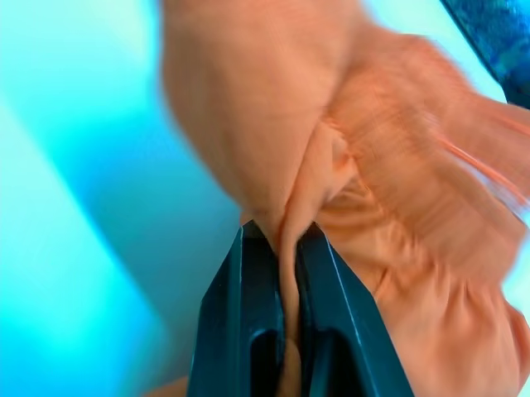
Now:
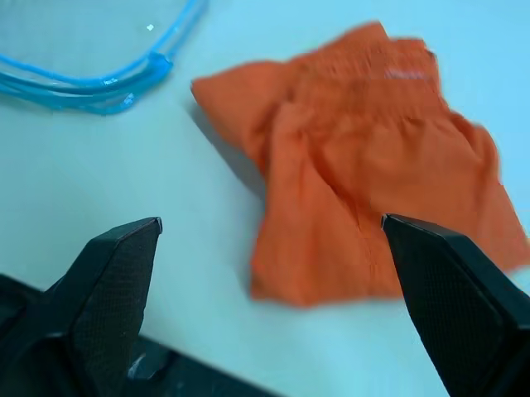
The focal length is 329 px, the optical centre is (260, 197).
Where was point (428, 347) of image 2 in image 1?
on the gripper
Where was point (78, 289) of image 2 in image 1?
on the gripper
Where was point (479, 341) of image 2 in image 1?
on the gripper
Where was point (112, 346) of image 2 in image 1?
on the gripper
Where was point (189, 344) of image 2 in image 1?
out of view
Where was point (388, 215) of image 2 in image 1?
on the gripper
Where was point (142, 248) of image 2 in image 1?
on the gripper
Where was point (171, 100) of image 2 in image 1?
out of view
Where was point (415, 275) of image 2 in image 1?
on the gripper
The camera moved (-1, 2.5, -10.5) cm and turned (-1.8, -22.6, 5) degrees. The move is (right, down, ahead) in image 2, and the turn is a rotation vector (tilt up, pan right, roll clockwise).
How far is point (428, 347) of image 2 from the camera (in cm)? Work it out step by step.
Same point in image 1: it moves with the camera, so can't triangulate
Estimated depth ≈ 7.8 cm
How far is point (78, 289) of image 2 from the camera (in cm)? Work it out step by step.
Same point in image 1: it moves with the camera, so can't triangulate
Estimated depth ≈ 6.0 cm
